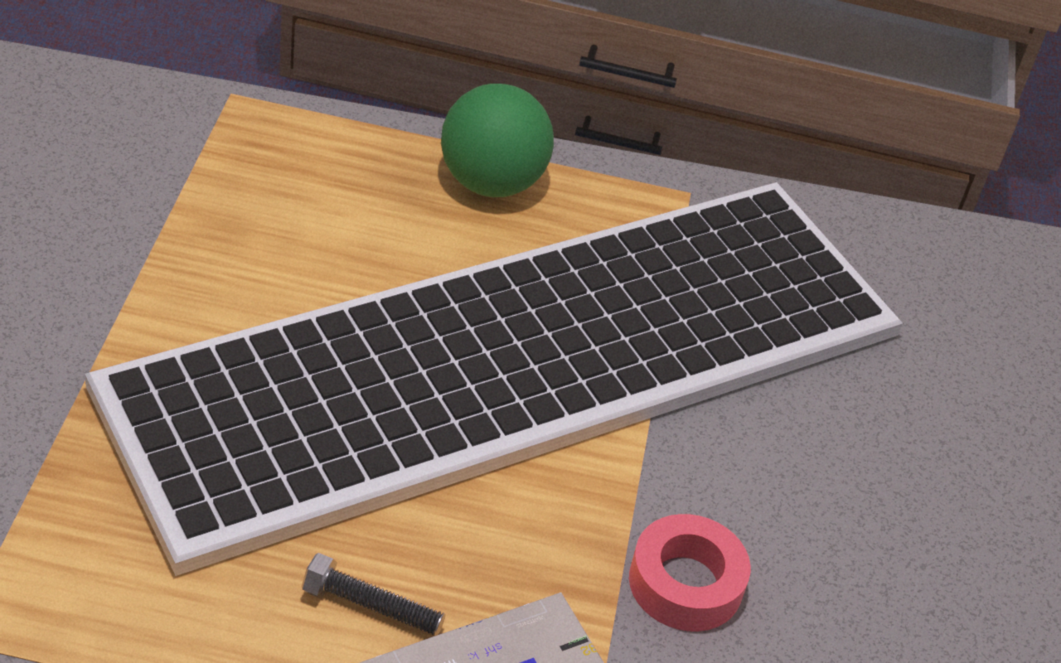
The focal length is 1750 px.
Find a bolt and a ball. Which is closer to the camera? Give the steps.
Bolt: pixel (368, 595), depth ≈ 81.9 cm
Ball: pixel (497, 140), depth ≈ 100.0 cm
Comparison: 81.9 < 100.0
Answer: bolt
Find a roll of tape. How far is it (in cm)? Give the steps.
Pixel: (677, 596)
Edges: (634, 554), (745, 591)
Size in pixels = sqrt((745 - 634)^2 + (591 - 554)^2) = 117 px
Real size ≈ 5.6 cm
Distance from the camera = focal length * real size / size in pixels = 1750 * 5.6 / 117 = 83.8 cm
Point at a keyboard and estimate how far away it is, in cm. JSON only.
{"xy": [474, 370], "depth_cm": 92.3}
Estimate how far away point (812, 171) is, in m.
2.140
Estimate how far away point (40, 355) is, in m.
0.915
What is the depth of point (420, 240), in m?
1.013
